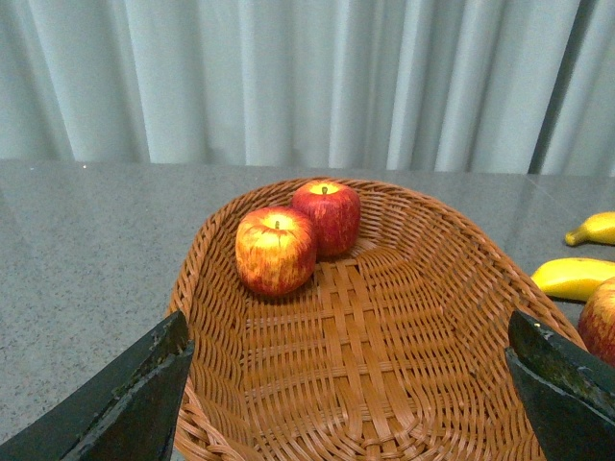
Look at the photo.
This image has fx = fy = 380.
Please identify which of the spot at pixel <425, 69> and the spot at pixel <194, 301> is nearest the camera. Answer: The spot at pixel <194, 301> is closest.
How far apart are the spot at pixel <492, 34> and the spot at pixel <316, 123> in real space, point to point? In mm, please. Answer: That's roughly 294 mm.
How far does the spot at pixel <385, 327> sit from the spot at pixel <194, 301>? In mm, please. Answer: Roughly 147 mm.
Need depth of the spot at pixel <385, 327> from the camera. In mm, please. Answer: Its depth is about 300 mm.
